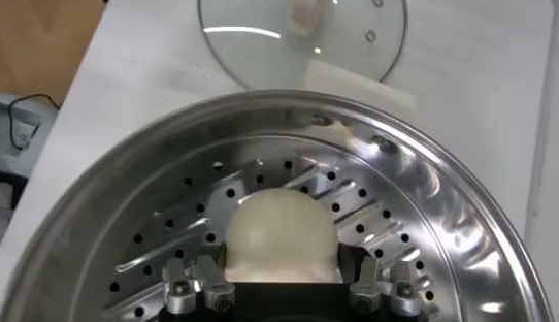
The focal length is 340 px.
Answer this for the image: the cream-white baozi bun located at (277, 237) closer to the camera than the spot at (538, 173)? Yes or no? yes
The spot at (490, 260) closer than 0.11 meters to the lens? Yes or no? no
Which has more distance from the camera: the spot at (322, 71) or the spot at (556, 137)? the spot at (556, 137)
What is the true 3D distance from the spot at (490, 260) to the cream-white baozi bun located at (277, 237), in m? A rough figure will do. around 0.13 meters
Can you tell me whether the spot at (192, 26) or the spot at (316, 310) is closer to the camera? the spot at (316, 310)
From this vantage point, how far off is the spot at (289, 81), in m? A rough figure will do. around 0.44 meters
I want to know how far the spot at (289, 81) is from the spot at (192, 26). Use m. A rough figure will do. around 0.15 meters
